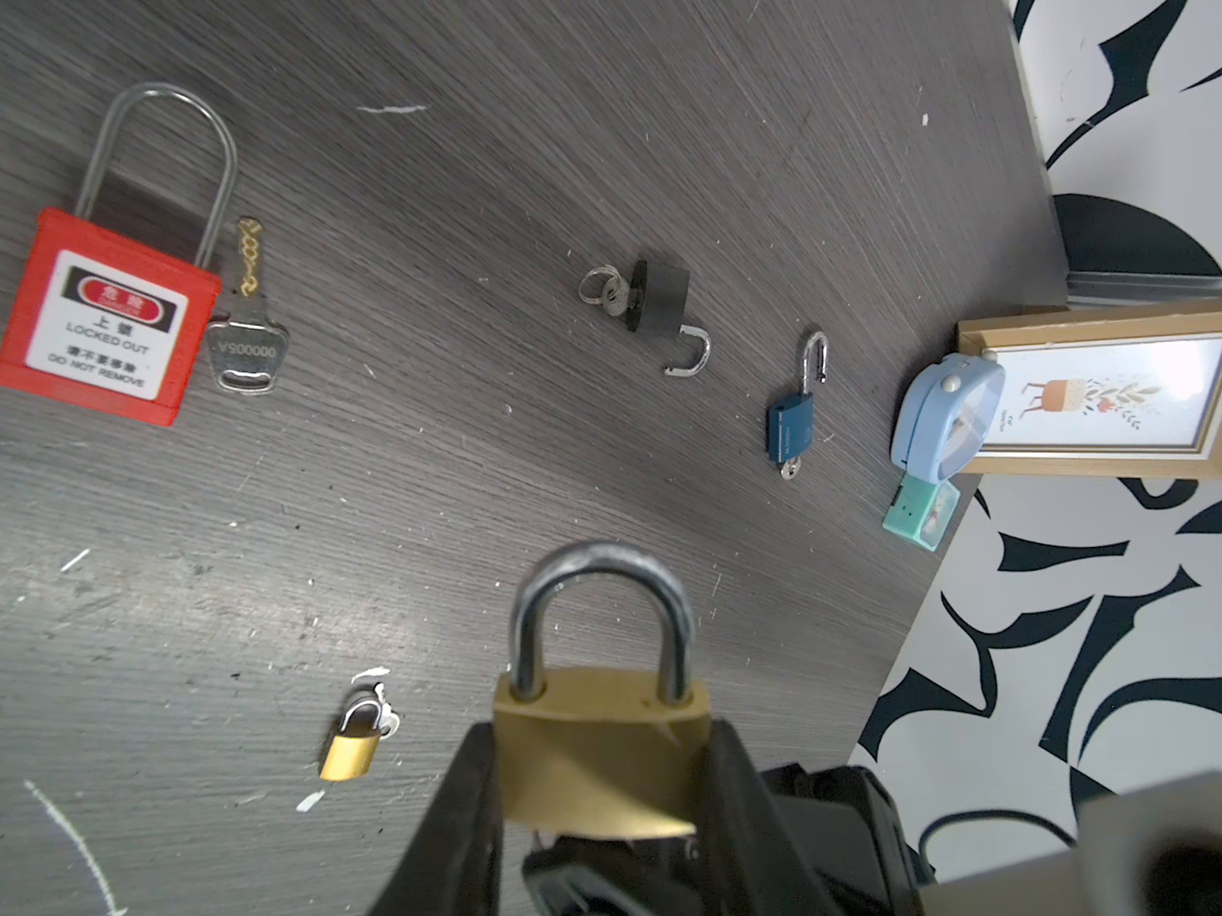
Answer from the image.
### Poking the silver key @ x=245, y=341 so it drifts toward the brass padlock @ x=599, y=734: left or right side, as the camera sees it? Format: JSON
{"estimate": "left"}

### Seen from the camera, is the motion left or right when the hand shifts sideways from where the brass padlock @ x=599, y=734 is to where the silver key @ x=245, y=341 is? Format: JSON
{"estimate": "left"}

### If the red safety padlock @ x=113, y=305 is towed to the left on screen, is it being pulled toward the blue padlock @ x=789, y=417? Format: JSON
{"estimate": "no"}

### After turning the picture upside down, would the red safety padlock @ x=113, y=305 end up nearer the bottom edge than the brass padlock @ x=599, y=734? Format: JSON
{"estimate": "yes"}

### Would the brass padlock @ x=599, y=734 have a bigger row number than the red safety padlock @ x=113, y=305 in an image array where row 0 is the top? Format: JSON
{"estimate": "yes"}

